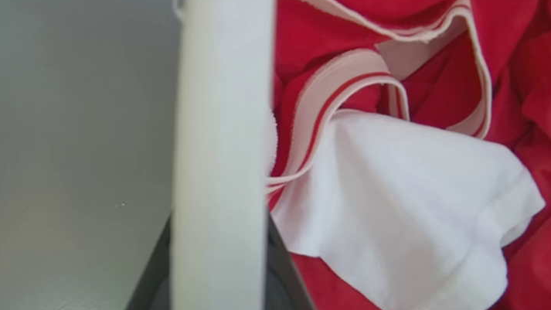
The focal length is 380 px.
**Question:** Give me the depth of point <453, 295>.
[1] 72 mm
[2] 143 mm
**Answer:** 2

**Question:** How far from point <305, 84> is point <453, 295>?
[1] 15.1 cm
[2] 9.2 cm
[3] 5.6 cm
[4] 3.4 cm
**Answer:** 2

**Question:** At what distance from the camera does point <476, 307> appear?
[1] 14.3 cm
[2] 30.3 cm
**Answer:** 1

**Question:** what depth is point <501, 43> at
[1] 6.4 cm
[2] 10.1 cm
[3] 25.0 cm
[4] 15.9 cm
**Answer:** 4

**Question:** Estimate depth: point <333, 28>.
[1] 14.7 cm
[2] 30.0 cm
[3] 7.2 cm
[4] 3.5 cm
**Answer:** 1

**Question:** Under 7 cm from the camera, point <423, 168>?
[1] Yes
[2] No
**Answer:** 2

